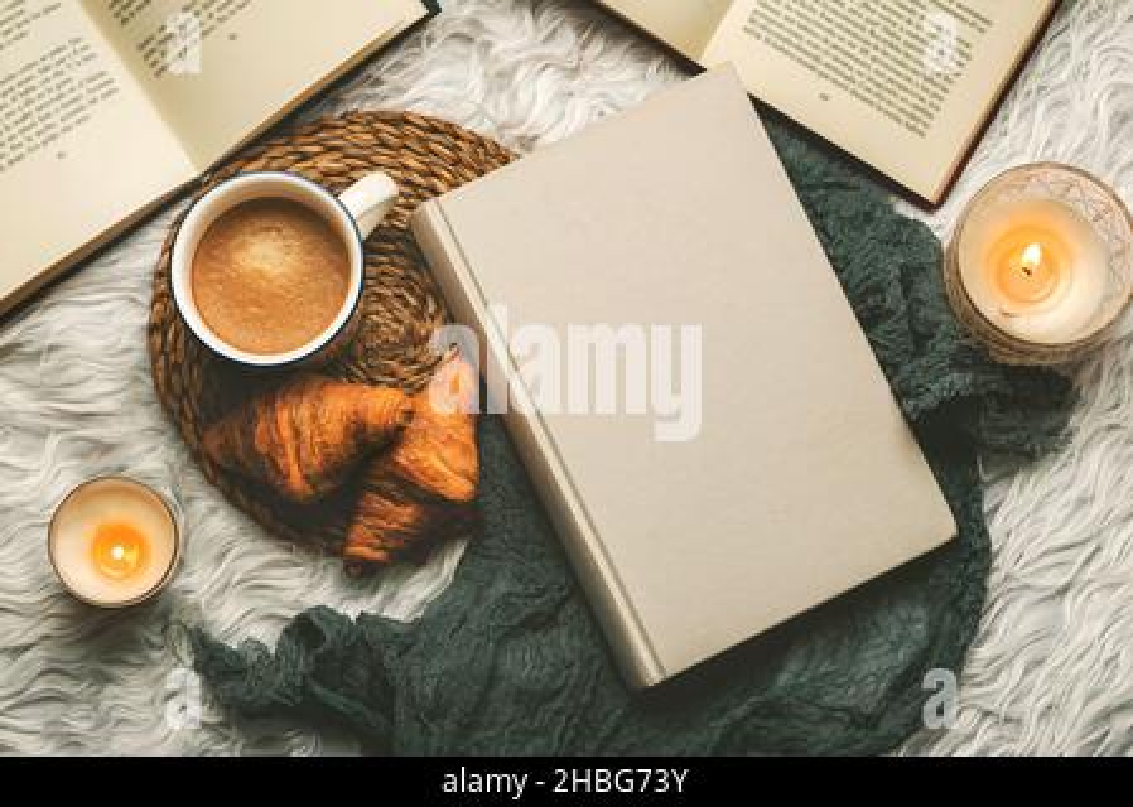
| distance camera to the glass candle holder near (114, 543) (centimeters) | 92.4 |
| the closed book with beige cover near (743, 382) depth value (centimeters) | 91.5 |
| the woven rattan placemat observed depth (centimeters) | 93.2 |
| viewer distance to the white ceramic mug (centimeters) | 88.6 |
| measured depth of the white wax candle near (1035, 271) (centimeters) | 94.2 |
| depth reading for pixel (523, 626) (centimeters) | 92.6 |
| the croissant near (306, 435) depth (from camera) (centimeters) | 89.5 |
